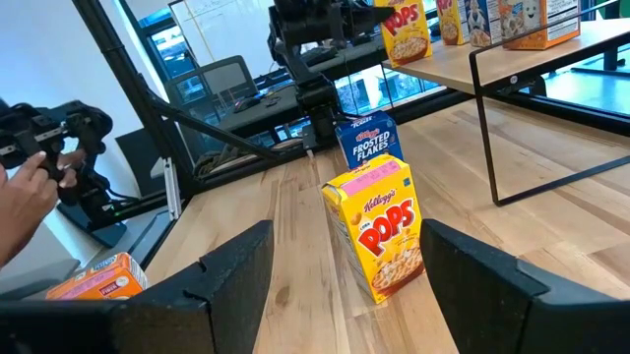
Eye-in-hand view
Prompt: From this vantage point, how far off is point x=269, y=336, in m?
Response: 0.319

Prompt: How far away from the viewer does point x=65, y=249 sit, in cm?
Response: 272.0

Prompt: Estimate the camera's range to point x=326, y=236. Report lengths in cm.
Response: 44.1

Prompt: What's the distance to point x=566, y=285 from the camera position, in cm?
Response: 6.2

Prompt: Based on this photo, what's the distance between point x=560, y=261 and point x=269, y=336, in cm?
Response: 28.2

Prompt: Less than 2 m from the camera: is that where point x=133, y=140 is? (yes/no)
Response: no

